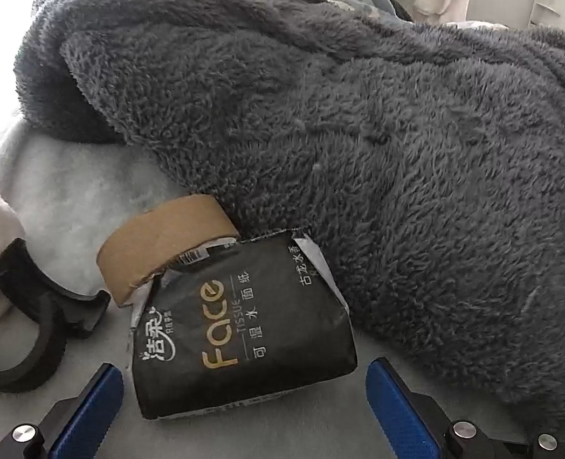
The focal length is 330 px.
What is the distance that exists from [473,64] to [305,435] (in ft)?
0.655

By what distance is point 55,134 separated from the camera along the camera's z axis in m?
0.200

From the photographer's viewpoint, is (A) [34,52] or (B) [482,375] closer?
(B) [482,375]

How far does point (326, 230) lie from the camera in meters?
0.123

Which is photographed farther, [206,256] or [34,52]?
[34,52]

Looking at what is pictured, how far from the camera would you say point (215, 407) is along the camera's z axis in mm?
91

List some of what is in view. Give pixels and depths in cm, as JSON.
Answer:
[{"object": "tissue pack", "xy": [245, 339], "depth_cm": 9.6}, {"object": "cardboard tube", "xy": [157, 246], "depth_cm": 11.0}, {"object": "heaped dark grey fleece blanket", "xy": [379, 133], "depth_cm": 13.0}]

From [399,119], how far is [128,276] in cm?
12.5

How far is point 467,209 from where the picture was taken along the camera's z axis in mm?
106

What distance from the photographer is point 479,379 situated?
0.102 m

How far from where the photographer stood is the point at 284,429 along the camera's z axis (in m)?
0.101

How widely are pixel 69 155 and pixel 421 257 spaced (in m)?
0.227

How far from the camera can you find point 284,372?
9.2 centimetres

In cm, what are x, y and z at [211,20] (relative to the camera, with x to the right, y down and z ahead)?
(-3.2, -10.7, 14.1)

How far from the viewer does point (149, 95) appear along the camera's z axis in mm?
130

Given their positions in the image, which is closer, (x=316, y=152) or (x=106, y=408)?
(x=106, y=408)

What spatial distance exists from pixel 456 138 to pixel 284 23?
105 mm

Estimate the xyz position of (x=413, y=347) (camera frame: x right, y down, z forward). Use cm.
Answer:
(5.4, 4.6, 12.0)
